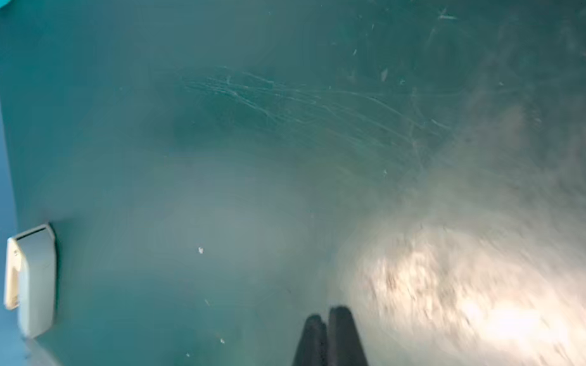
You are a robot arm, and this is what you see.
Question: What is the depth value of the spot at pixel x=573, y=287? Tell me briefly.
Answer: The estimated depth of the spot at pixel x=573, y=287 from the camera is 0.158 metres.

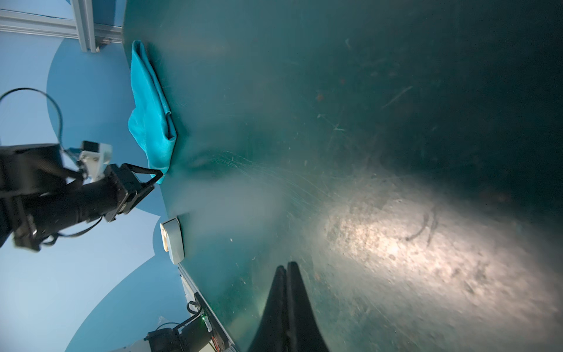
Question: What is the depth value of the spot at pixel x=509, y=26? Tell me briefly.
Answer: The estimated depth of the spot at pixel x=509, y=26 from the camera is 0.066 metres.

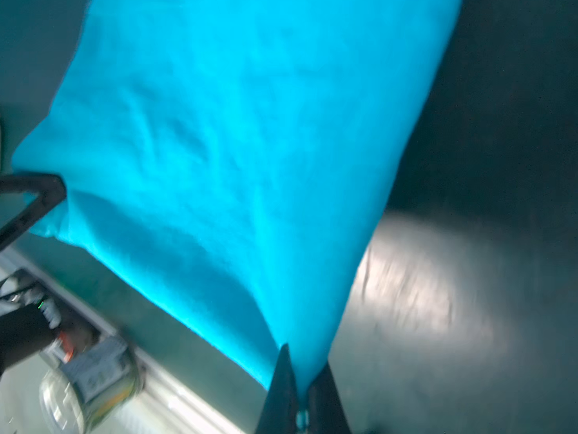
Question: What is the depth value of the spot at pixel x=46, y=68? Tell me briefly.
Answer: The estimated depth of the spot at pixel x=46, y=68 from the camera is 0.270 metres.

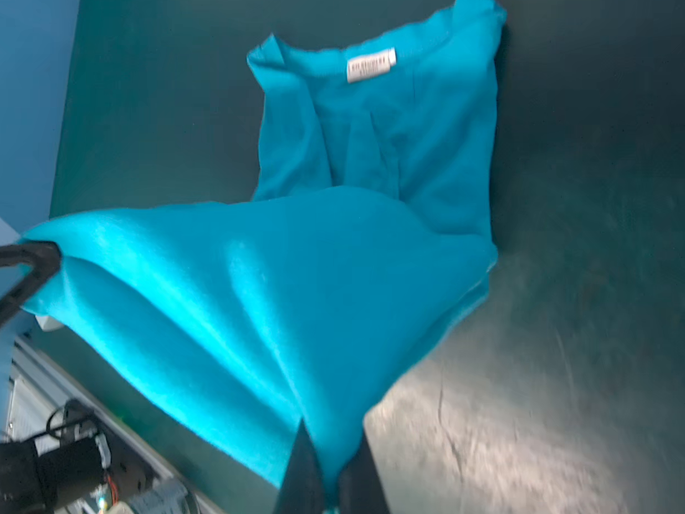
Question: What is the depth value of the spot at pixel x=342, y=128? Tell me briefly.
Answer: The estimated depth of the spot at pixel x=342, y=128 from the camera is 0.300 metres.

